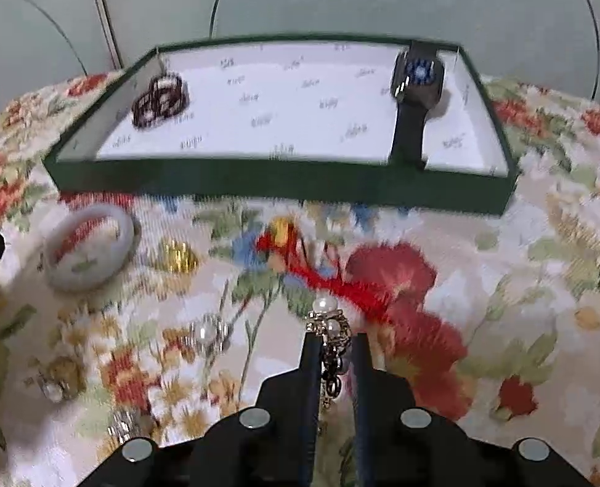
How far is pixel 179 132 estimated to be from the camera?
11.62 inches

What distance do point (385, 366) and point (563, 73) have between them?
0.429 metres

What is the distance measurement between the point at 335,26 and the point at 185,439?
41.9cm

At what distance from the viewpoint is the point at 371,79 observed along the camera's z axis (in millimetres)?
330

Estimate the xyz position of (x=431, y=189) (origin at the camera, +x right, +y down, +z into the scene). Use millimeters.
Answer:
(74, -31, 204)

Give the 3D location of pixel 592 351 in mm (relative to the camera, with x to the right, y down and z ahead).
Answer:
(152, 57, 149)

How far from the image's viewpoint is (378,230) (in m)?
0.213

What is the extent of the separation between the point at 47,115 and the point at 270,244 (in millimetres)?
380

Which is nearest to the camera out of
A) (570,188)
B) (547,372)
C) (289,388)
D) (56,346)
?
(289,388)

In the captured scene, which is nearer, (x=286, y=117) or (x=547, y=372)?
(x=547, y=372)

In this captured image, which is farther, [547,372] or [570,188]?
[570,188]

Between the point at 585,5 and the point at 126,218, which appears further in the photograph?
the point at 585,5

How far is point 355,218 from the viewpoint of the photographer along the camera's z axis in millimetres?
221

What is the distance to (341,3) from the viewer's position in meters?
0.359

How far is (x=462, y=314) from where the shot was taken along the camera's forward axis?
0.570ft

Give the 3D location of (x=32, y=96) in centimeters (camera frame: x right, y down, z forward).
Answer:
(-40.5, -21.8, 43.1)

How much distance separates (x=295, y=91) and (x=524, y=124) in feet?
0.681

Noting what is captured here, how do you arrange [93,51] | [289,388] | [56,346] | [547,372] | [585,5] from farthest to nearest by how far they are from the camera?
[93,51], [585,5], [56,346], [547,372], [289,388]

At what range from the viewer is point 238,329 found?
0.590 ft

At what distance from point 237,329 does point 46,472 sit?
0.131 m

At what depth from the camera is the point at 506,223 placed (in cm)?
20.9

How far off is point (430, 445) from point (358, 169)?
0.530ft

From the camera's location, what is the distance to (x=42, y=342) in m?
0.181
